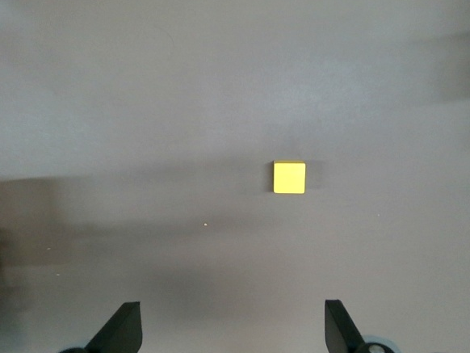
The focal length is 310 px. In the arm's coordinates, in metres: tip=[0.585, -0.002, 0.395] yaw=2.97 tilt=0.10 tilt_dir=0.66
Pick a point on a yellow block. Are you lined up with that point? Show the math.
Yellow block: pixel (288, 171)
Going straight down, the gripper lands at: (261, 183)
Error right in the image ≈ 0.046 m
Error up in the image ≈ 0.025 m
Image right, in the arm's axes = (cos(yaw), sin(yaw)) = (cos(2.97), sin(2.97)) = (-0.985, 0.171)
Image up, in the arm's axes = (-sin(yaw), cos(yaw)) = (-0.171, -0.985)
Move = error right * image right + error up * image up = 0.046 * (-0.985, 0.171) + 0.025 * (-0.171, -0.985) = (-0.050, -0.017) m
New position = tip + move = (0.585, -0.002) + (-0.050, -0.017) = (0.535, -0.019) m
Length of the move = sqrt((-0.050)^2 + (-0.017)^2) = 0.053 m
Lined up (within 0.02 m)? 0.053 >= 0.02, so no
